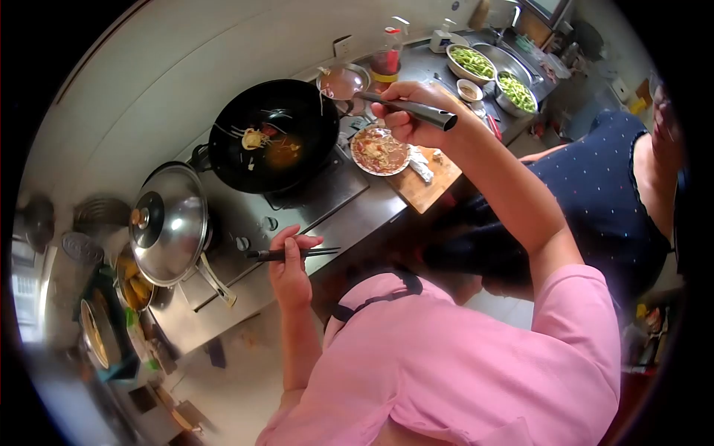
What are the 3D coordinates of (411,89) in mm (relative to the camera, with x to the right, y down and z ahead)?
(81, -156, 228)

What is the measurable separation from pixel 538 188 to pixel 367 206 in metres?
0.51

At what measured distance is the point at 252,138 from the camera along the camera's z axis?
62.3 centimetres

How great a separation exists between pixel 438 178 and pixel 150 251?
89.2 centimetres

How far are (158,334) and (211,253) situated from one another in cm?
41.7

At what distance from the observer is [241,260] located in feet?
2.45

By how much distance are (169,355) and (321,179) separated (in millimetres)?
846

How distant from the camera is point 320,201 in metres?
0.69

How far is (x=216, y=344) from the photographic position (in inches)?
47.48

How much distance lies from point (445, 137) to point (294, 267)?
259mm

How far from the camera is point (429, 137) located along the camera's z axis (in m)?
0.24

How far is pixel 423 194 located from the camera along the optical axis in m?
0.67

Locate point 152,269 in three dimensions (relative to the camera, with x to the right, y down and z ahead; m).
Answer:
(-0.537, 0.133, 0.469)

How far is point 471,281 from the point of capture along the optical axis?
50.43 inches

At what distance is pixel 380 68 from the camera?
0.66m

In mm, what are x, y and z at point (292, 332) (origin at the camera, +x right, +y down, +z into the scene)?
(-79, 176, 326)

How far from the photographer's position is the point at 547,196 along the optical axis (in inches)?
8.09
